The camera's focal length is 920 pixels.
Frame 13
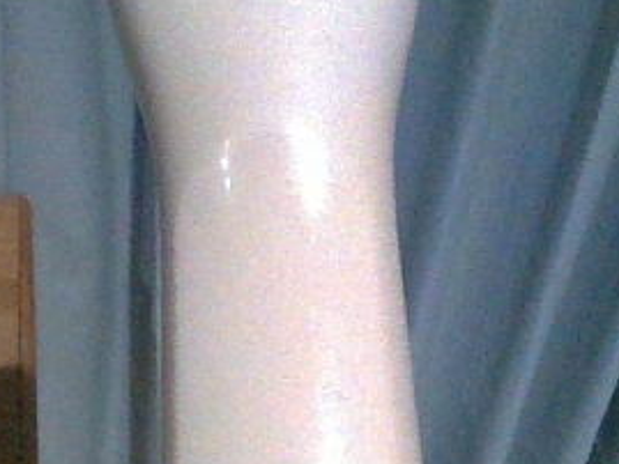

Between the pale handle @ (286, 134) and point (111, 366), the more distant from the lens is point (111, 366).
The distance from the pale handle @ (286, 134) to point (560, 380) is 1.09 meters.
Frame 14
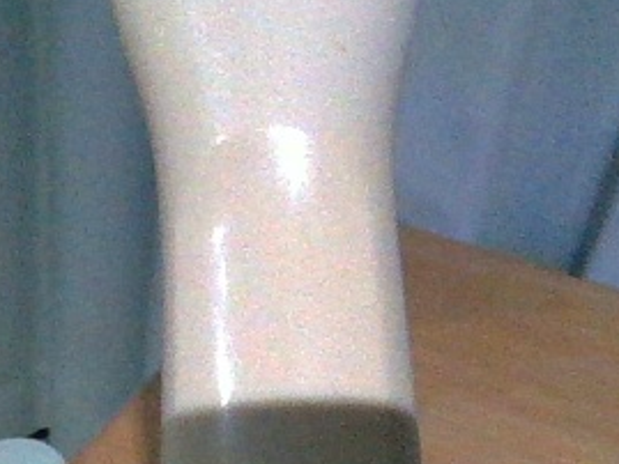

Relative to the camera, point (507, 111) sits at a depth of 0.70 meters.
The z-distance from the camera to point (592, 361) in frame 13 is 1.09 meters.
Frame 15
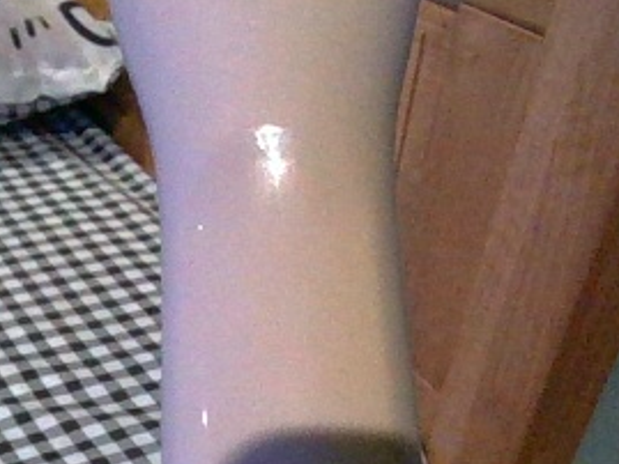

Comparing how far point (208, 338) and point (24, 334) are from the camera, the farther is point (24, 334).
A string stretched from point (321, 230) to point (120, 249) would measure 0.66 meters.
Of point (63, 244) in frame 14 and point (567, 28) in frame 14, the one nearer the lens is point (567, 28) in frame 14.
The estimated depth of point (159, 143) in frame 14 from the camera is 0.10 meters.
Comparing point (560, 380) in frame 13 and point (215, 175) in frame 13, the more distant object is point (560, 380) in frame 13.
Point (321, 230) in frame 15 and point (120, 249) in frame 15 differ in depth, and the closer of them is point (321, 230) in frame 15.
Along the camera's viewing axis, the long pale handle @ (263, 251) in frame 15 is 0.08 meters out.
